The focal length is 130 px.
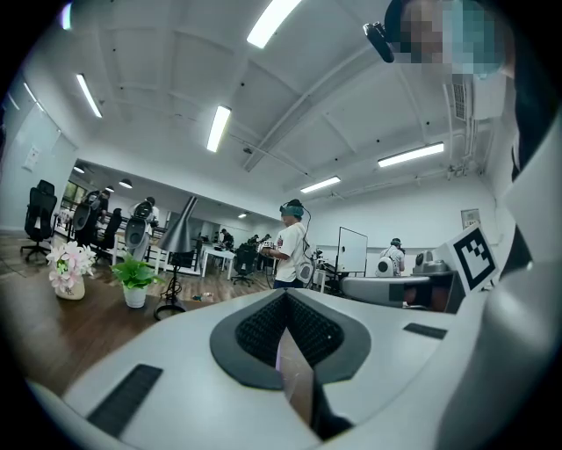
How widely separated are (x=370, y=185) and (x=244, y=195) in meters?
3.54

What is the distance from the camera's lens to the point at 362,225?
10.874ft

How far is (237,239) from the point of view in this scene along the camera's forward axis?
16.178 ft

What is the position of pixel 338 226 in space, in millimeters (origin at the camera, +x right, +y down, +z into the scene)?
(1714, 52, 3864)

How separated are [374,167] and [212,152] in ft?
14.23

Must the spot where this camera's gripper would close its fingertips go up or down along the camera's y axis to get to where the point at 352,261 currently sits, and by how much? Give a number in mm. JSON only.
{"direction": "down", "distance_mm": 711}

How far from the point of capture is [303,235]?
3.890 feet

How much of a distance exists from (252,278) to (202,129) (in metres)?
4.35

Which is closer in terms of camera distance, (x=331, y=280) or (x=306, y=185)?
(x=331, y=280)

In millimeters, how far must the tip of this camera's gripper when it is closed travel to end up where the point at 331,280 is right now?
3295

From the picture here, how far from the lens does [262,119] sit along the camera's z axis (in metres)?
2.31

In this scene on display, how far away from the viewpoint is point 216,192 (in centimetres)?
343.7

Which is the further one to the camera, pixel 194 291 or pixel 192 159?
pixel 192 159

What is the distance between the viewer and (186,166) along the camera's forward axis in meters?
2.96

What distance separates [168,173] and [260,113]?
107.57 inches

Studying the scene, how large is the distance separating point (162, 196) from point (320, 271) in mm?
5359

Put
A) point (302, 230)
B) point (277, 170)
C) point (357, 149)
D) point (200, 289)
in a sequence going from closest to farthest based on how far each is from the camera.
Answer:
point (302, 230), point (200, 289), point (357, 149), point (277, 170)

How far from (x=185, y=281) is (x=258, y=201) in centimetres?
296.4

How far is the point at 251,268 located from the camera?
3.17 m

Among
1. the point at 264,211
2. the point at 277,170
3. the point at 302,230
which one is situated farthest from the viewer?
the point at 264,211

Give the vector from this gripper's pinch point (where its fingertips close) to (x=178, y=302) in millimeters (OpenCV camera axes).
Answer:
(-465, 292, 337)

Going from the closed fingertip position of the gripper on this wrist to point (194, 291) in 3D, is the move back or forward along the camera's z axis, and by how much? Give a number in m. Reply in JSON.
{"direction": "forward", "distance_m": 1.885}

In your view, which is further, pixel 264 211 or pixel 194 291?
pixel 264 211

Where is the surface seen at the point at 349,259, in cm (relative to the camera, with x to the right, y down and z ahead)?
(133.3, 70.3, 244.3)

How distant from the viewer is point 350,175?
10.312 feet

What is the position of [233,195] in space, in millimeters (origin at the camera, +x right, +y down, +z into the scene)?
(-1439, -852, 3700)

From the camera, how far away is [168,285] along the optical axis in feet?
6.01
